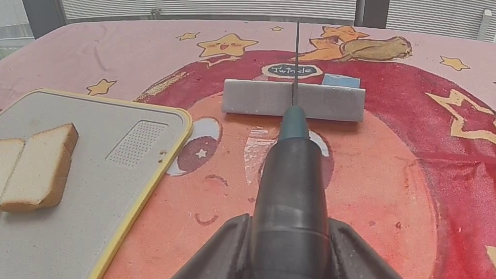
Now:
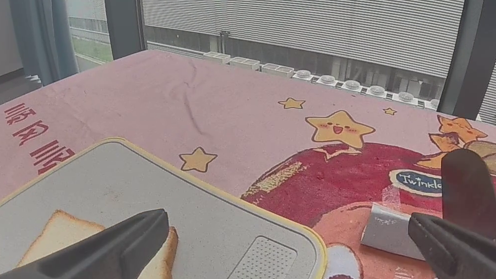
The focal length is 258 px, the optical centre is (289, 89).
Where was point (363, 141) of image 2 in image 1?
[245, 51]
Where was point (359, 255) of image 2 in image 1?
[222, 122]
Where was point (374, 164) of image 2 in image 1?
[250, 64]
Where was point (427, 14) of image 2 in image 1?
out of view
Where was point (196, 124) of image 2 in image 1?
[102, 65]
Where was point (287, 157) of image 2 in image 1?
[175, 70]
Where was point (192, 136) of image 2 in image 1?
[98, 73]
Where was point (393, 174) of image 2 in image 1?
[266, 68]
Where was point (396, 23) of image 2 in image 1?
out of view
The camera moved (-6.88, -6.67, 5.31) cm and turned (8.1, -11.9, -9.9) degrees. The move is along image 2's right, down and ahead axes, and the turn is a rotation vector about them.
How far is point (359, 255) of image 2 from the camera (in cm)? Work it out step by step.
In image 1: (222, 122)
Lens distortion: too large to triangulate
Depth by eye ≈ 16.1 cm
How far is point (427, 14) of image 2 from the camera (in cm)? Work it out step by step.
In image 1: out of view, so can't triangulate
Depth by eye ≈ 68.8 cm
